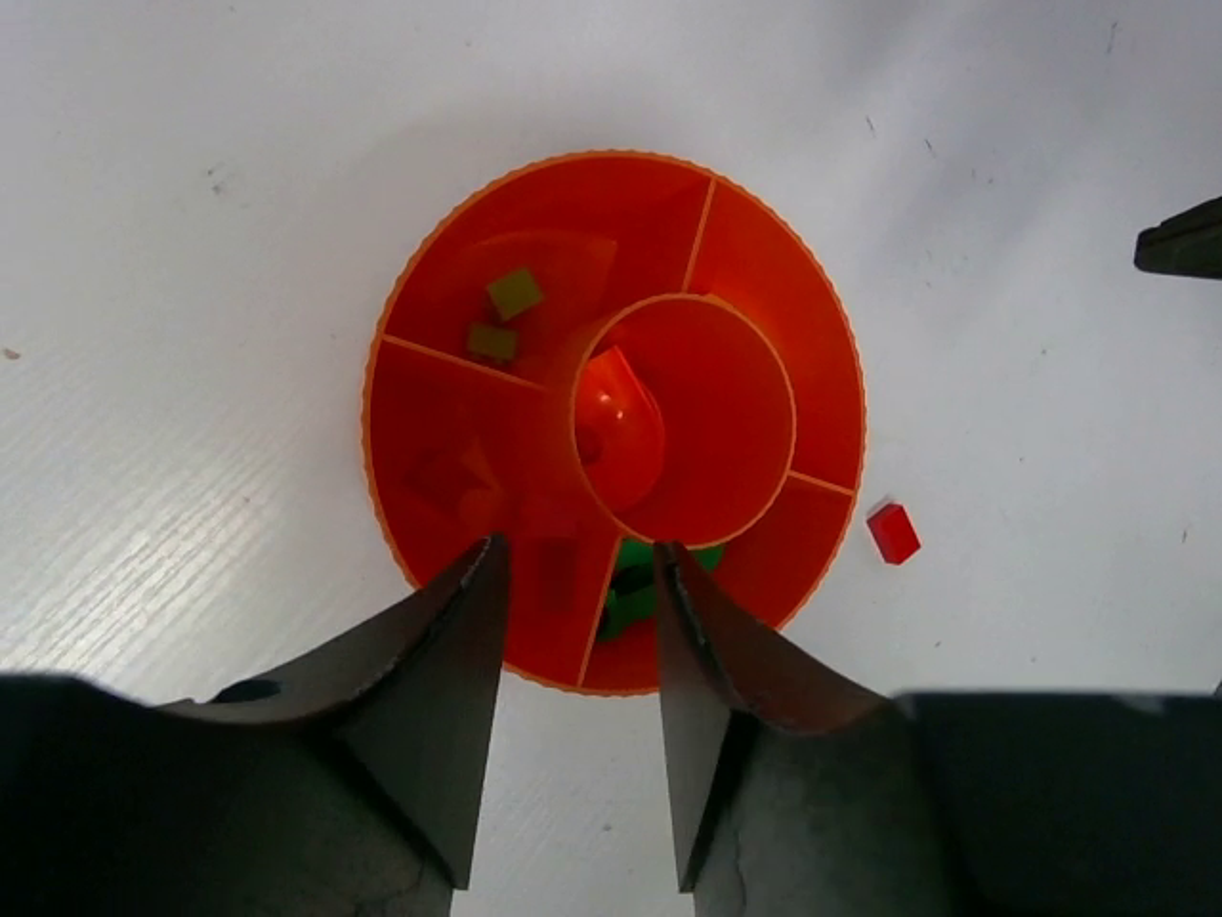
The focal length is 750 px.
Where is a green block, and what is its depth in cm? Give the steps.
Position in the image: (516, 295)
Endpoints: (493, 304), (536, 283)
Size in pixels = sqrt((536 - 493)^2 + (304 - 283)^2) = 48 px
Actual size: about 1.6 cm
Depth = focal length * actual size / size in pixels = 750 * 1.6 / 48 = 25.0 cm
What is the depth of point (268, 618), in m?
0.256
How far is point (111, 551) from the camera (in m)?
0.239
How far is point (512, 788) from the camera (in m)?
0.290
